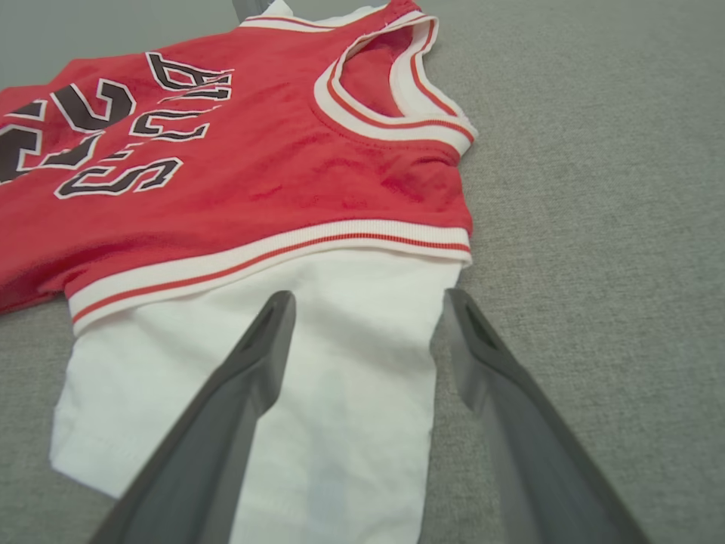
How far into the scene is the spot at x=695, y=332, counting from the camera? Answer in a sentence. Its depth is about 12.5 centimetres.
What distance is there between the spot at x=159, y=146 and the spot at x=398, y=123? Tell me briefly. Roughly 14.0 centimetres.
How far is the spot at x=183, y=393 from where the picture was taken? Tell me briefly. Roughly 12.9 centimetres.
